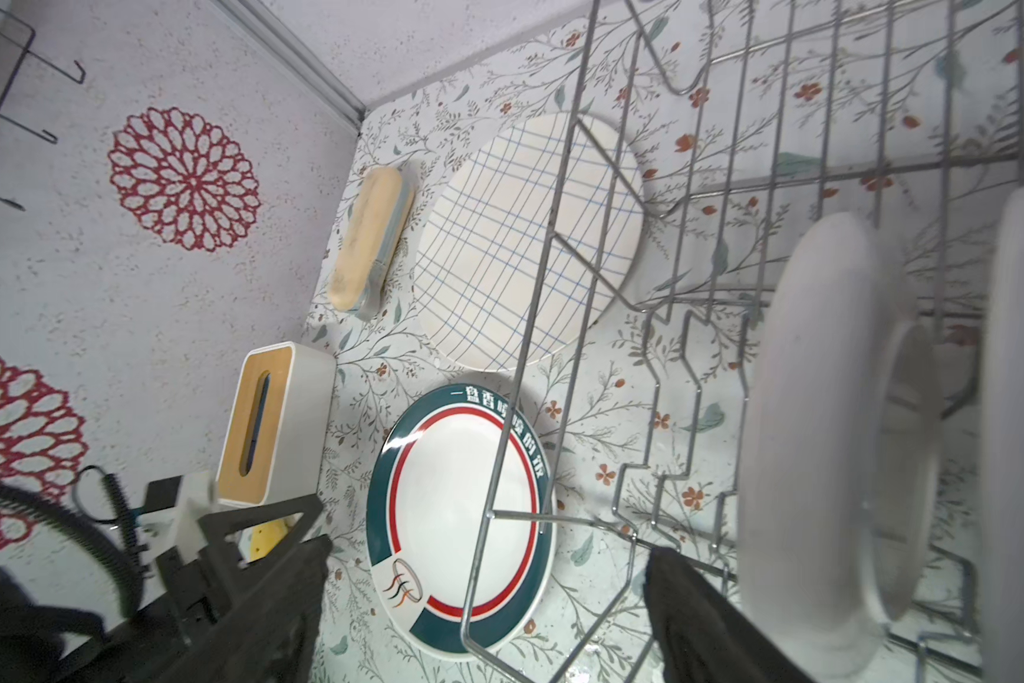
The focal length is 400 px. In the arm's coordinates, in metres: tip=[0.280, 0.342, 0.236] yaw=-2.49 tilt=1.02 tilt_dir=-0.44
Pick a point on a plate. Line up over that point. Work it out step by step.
Plate: pixel (430, 482)
Going straight down, the gripper lands at: (682, 536)
Gap right in the picture ~ -0.213 m
Gap up in the picture ~ 0.041 m
Picture right, in the arm's axes = (cos(yaw), sin(yaw)) = (cos(-2.49), sin(-2.49)) = (-0.795, -0.606)
Picture up, in the arm's axes = (-sin(yaw), cos(yaw)) = (0.606, -0.795)
Move = gap right * picture right + gap up * picture up = -0.213 * (-0.795, -0.606) + 0.041 * (0.606, -0.795) = (0.194, 0.096) m
New position = tip + move = (0.280, 0.342) + (0.194, 0.096) = (0.474, 0.438) m
Distance to move = sqrt(0.194**2 + 0.096**2) = 0.216 m
Lined up already (within 0.02 m)? 0.216 >= 0.02, so no
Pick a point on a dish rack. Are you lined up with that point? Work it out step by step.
Dish rack: pixel (654, 308)
Going straight down, the gripper lands at: (682, 536)
Gap right in the picture ~ 0.009 m (as if seen from straight overhead; perspective puts the point's pixel left of the landing spot)
Gap up in the picture ~ 0.145 m
Picture right, in the arm's axes = (cos(yaw), sin(yaw)) = (cos(-2.49), sin(-2.49)) = (-0.795, -0.606)
Picture up, in the arm's axes = (-sin(yaw), cos(yaw)) = (0.606, -0.795)
Move = gap right * picture right + gap up * picture up = 0.009 * (-0.795, -0.606) + 0.145 * (0.606, -0.795) = (0.081, -0.121) m
New position = tip + move = (0.280, 0.342) + (0.081, -0.121) = (0.361, 0.221) m
Distance to move = sqrt(0.081**2 + (-0.121)**2) = 0.146 m
Lined up (within 0.02 m)? 0.146 >= 0.02, so no
